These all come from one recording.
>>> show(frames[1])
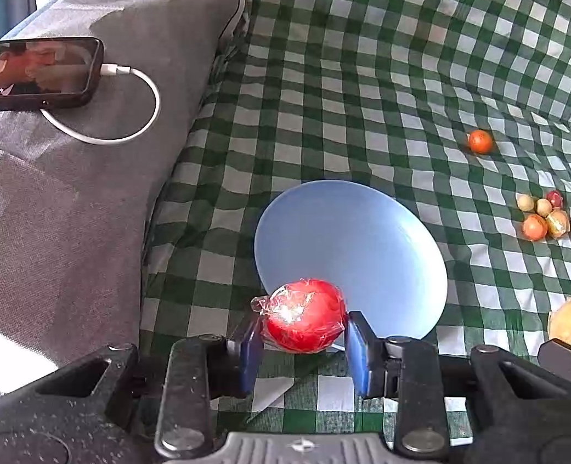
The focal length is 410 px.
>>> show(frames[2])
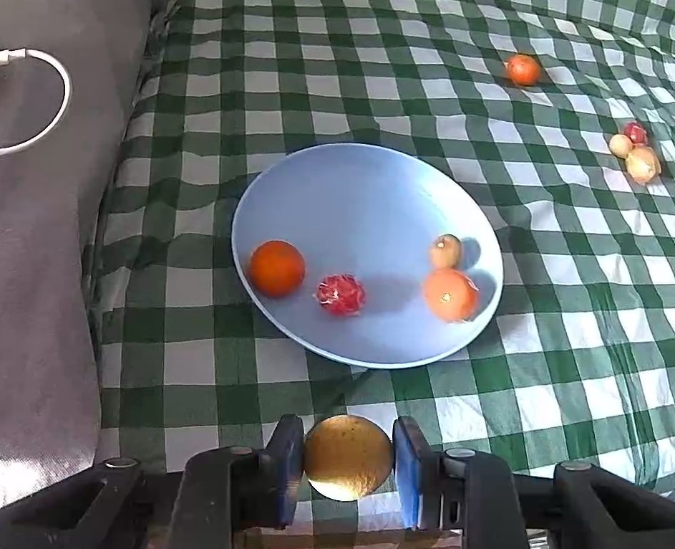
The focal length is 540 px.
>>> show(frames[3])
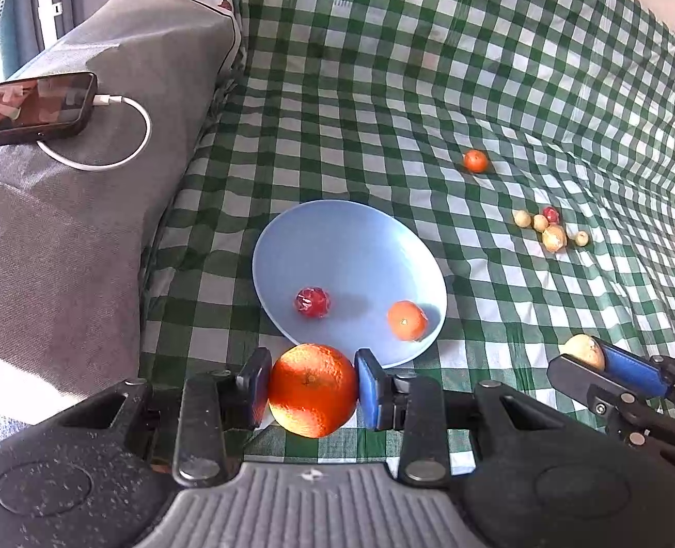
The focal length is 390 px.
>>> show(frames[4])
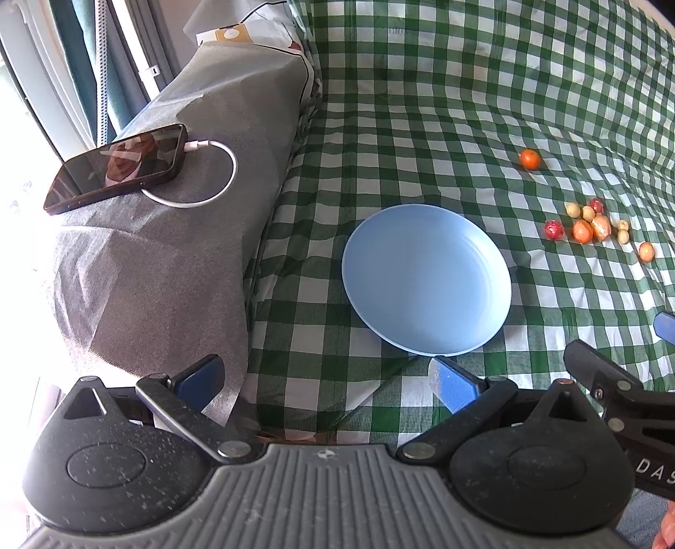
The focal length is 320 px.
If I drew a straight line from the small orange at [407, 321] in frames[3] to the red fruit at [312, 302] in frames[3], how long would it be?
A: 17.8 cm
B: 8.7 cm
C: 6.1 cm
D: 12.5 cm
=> B
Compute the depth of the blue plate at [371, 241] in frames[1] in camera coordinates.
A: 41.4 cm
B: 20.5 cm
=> A
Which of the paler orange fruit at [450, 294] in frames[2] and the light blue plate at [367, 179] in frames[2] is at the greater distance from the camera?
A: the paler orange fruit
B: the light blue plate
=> B
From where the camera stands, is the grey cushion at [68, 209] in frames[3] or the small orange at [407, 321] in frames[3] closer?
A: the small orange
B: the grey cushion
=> B
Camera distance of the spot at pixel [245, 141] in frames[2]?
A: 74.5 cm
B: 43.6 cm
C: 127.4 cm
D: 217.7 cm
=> B
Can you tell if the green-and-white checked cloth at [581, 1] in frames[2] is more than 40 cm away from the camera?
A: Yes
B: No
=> A
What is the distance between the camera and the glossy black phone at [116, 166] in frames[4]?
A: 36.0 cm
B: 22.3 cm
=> B
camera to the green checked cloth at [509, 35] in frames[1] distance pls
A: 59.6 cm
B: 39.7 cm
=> A
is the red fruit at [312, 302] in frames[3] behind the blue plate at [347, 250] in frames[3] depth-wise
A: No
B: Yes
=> A
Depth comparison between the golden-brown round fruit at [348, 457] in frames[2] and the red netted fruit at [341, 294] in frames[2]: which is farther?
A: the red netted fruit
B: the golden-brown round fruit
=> A
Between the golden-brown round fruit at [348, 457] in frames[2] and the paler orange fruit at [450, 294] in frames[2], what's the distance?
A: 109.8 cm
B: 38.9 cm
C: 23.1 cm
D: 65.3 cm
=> C
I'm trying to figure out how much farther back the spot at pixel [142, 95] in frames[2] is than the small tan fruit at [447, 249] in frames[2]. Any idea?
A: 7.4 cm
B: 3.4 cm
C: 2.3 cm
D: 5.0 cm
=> A
